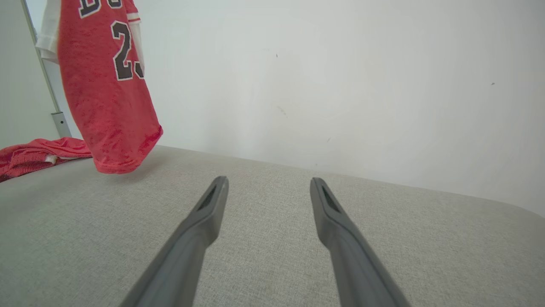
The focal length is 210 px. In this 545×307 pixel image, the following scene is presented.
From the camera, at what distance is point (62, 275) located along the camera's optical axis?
0.209 meters

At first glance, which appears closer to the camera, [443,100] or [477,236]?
[477,236]

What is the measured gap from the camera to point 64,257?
0.764ft

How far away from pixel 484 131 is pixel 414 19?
344 mm

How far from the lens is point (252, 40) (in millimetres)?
625

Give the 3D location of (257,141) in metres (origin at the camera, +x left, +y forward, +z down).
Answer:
(0.050, 0.746, -0.038)

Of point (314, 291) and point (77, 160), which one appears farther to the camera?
point (77, 160)

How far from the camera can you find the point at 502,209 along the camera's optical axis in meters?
0.339

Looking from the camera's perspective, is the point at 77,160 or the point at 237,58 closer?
the point at 77,160

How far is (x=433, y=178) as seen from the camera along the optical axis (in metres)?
0.613

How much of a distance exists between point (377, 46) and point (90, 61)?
0.603 meters

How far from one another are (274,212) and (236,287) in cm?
11.3

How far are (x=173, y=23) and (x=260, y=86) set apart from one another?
1.181ft

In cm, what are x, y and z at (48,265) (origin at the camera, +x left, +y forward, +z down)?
(25.2, 22.1, 12.8)

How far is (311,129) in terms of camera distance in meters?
0.670

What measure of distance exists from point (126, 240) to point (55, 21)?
277mm

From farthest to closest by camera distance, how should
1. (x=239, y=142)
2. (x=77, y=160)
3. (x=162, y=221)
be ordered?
(x=239, y=142)
(x=77, y=160)
(x=162, y=221)

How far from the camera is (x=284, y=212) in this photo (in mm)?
295

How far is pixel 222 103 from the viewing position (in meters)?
0.734

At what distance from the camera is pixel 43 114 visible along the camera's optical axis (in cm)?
84.0

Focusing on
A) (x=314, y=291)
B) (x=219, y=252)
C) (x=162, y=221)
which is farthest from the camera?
(x=162, y=221)

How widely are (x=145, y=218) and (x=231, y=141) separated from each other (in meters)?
0.502

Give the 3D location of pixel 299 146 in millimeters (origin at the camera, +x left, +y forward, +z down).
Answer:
(-96, 703, -22)
